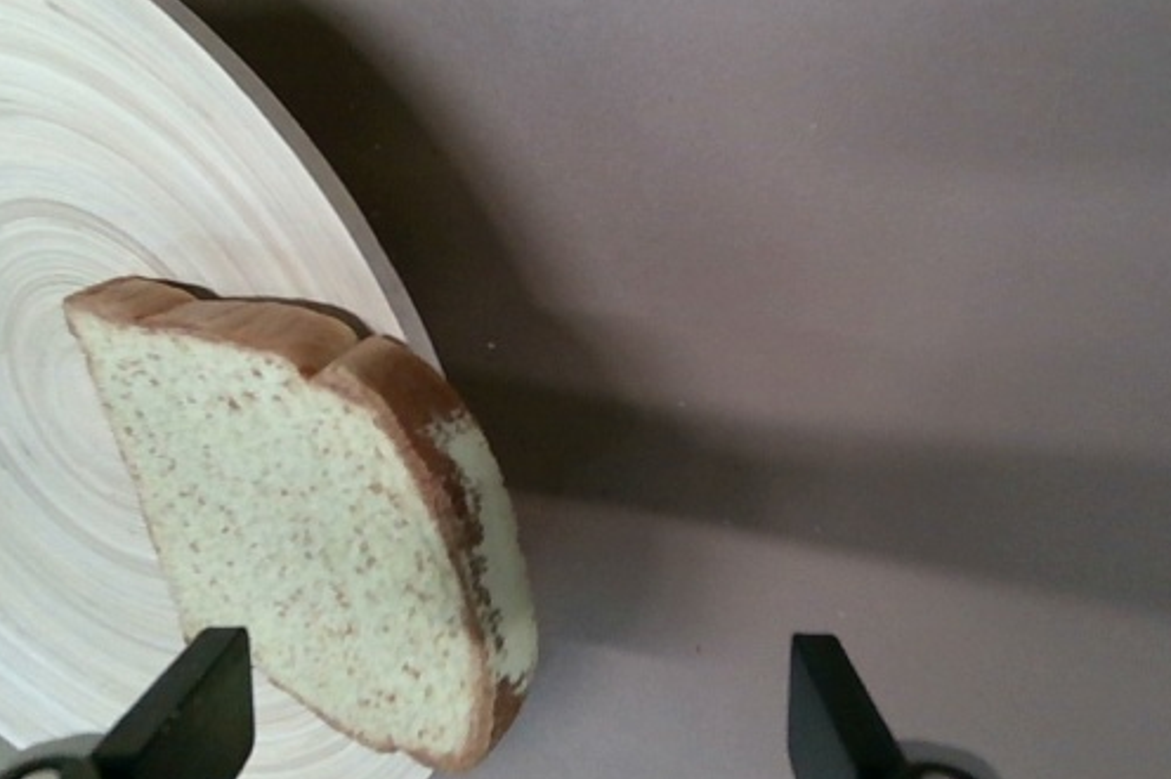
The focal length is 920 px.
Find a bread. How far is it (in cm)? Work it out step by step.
Location: (324, 494)
Edge pixels: (248, 301), (421, 761)
Span in the image = sqrt((421 - 248)^2 + (761 - 301)^2) = 491 px
Actual span: about 11.5 cm
Depth = focal length * actual span / span in the image = 920 * 11.5 / 491 = 21.5 cm
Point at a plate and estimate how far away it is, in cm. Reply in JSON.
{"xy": [46, 133], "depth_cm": 24.0}
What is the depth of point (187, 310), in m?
0.226
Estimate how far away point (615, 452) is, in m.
0.230
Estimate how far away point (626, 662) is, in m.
0.256
